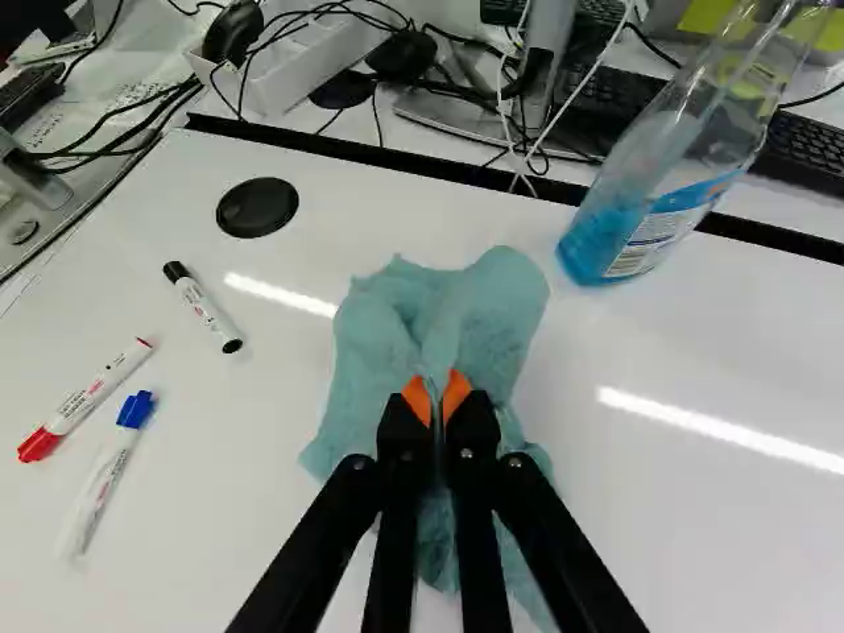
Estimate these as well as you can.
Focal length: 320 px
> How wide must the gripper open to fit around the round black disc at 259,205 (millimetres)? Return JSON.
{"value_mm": 89}
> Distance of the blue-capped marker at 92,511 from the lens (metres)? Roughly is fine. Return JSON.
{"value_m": 0.21}
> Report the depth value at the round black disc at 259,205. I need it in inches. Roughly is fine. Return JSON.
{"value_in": 13}
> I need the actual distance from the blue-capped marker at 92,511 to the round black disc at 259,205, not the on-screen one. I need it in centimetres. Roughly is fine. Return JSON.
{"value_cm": 29}
